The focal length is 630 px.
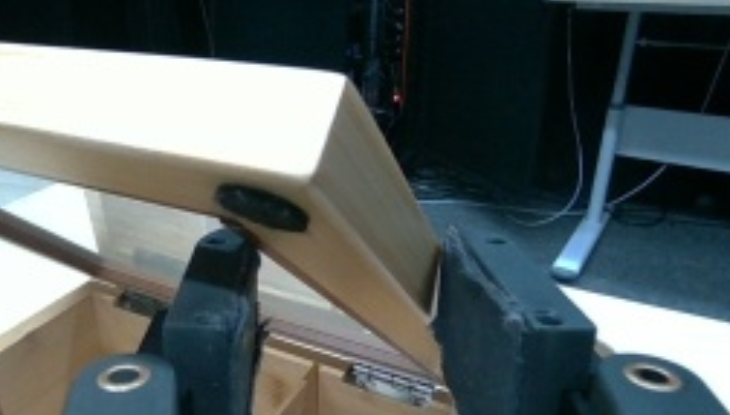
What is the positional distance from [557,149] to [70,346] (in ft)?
6.528

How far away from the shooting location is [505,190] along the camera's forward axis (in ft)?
7.094

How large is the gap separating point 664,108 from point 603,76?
0.775 feet

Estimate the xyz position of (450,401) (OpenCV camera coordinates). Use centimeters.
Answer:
(3.4, 7.9, 25.8)

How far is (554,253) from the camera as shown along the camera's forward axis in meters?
1.847

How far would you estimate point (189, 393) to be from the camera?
0.233 feet

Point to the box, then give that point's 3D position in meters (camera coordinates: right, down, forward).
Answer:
(44, 393), at (-0.163, 0.095, 0.301)

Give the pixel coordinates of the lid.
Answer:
(44, 126)

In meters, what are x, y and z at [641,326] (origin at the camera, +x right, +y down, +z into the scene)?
(0.188, 0.082, 0.451)

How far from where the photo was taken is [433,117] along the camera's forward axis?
7.470 ft

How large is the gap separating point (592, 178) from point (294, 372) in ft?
6.572

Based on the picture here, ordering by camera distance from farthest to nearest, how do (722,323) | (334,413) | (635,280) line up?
1. (635,280)
2. (722,323)
3. (334,413)

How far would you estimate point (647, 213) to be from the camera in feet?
7.031

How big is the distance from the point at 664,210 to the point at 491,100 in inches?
26.44

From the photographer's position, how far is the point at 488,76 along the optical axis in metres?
2.084

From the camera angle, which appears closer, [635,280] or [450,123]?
[635,280]

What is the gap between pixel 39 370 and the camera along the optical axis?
0.966 feet

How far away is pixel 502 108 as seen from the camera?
6.831ft

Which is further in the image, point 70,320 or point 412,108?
point 412,108
